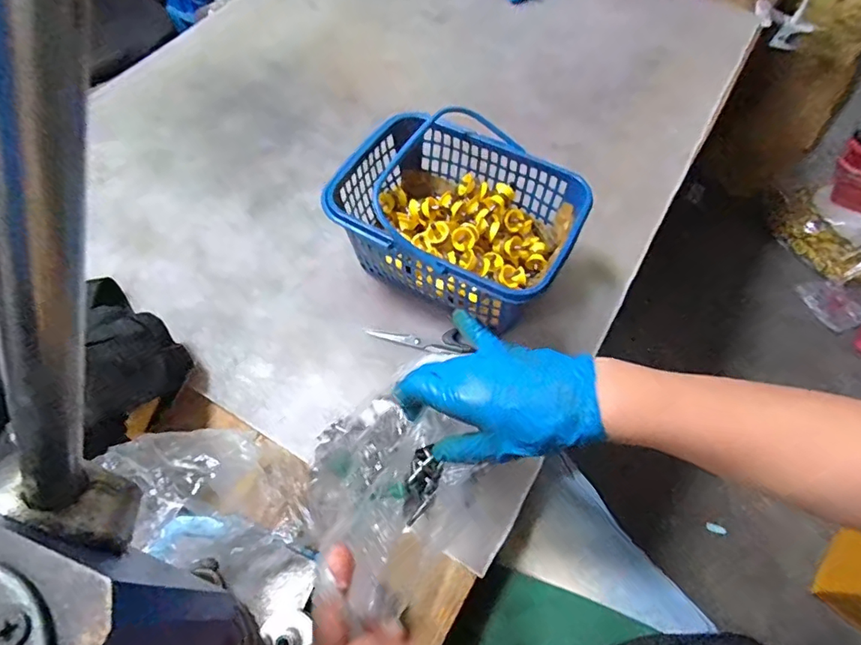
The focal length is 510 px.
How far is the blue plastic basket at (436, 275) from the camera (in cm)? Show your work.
Endpoints: (350, 155), (554, 279)
Actual size ≈ 25.8 cm
Size in the image = sqrt((554 - 350)^2 + (279 - 155)^2) = 239 px
Distance = focal length * actual size / size in the image = 510 * 25.8 / 239 = 55.1 cm
